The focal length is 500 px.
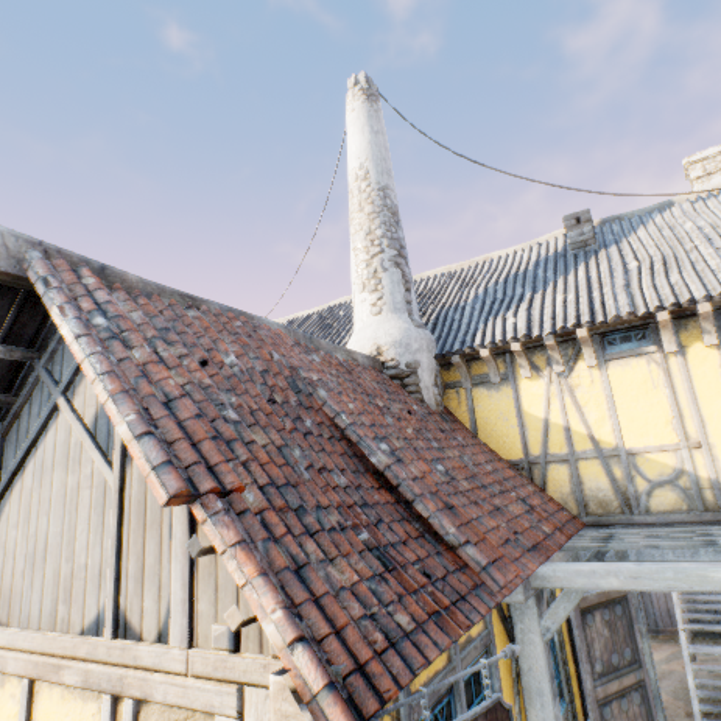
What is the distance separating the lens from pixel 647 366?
293 inches

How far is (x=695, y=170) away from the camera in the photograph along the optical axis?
1866 centimetres

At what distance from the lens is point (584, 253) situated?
9724 millimetres

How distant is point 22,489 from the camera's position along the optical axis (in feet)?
12.9

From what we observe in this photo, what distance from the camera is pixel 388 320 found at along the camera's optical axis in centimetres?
860

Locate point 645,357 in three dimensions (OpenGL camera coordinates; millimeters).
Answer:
(4293, 59, -7459)

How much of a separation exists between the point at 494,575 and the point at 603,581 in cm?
150

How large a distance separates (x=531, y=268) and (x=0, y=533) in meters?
9.40

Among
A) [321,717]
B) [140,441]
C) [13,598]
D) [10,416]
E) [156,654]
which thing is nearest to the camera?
[321,717]

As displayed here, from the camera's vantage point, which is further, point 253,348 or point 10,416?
point 253,348

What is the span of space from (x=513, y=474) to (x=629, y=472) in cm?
164

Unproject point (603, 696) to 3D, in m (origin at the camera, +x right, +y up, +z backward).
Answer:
(3.03, -4.17, -6.40)

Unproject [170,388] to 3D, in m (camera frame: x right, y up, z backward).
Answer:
(-1.22, -0.17, -3.22)

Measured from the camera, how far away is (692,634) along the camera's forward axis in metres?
11.2

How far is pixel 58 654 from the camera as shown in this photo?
328cm

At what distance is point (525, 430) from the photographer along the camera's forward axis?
821 cm

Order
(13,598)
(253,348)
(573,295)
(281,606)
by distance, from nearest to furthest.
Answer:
(281,606)
(13,598)
(253,348)
(573,295)

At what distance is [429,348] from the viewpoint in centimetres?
858

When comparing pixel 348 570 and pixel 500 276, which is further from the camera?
pixel 500 276

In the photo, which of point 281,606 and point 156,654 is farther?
point 156,654

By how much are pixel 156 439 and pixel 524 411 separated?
22.2ft

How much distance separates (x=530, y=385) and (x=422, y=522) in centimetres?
460

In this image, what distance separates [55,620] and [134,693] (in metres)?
1.00
